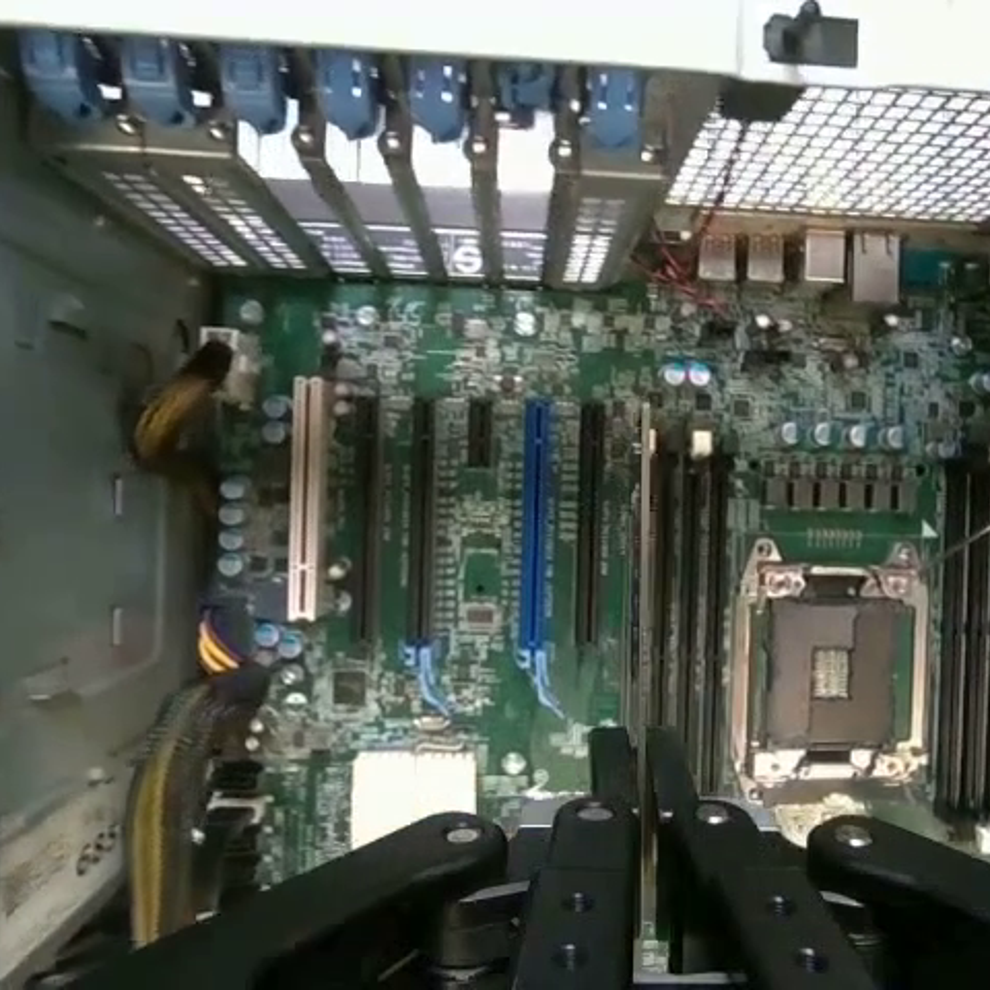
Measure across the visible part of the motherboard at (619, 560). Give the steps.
True size ≈ 27.9 cm
Edge pixels: (212, 583), (945, 542)
Size in the image = sqrt((945 - 212)^2 + (583 - 542)^2) = 734 px
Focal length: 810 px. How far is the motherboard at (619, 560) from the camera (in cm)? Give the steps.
Distance from the camera = focal length * true size / size in the image = 810 * 27.9 / 734 = 30.8 cm
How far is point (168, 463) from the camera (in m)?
0.261
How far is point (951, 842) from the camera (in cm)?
31.3
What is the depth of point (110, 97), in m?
0.185
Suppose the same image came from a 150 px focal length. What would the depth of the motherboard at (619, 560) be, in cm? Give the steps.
Distance from the camera = focal length * true size / size in the image = 150 * 27.9 / 734 = 5.7 cm
